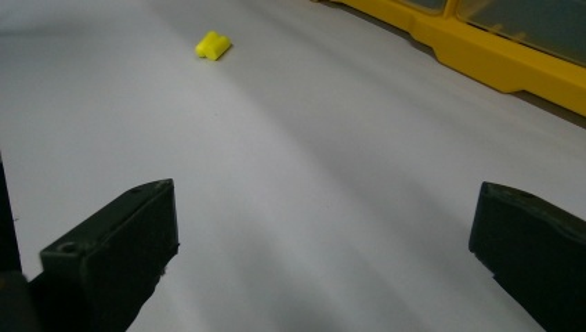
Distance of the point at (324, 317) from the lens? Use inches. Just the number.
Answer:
4.9
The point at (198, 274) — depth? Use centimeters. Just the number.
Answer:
14.3
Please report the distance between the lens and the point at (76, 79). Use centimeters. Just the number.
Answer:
25.9
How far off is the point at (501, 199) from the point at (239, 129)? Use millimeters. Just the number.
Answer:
153
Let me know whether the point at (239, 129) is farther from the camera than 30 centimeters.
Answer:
no
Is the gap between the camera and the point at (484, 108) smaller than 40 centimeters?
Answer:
yes
